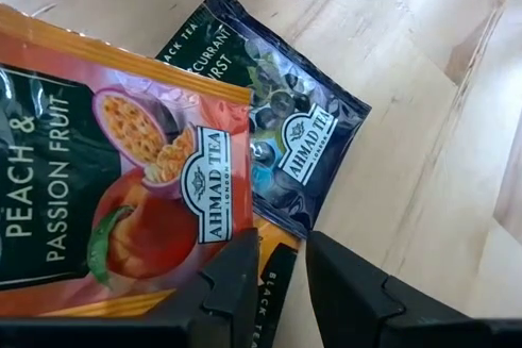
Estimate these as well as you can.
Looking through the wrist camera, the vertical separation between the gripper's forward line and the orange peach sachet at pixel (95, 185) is 30 millimetres up.
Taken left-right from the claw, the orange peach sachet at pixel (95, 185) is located 46 millimetres left.
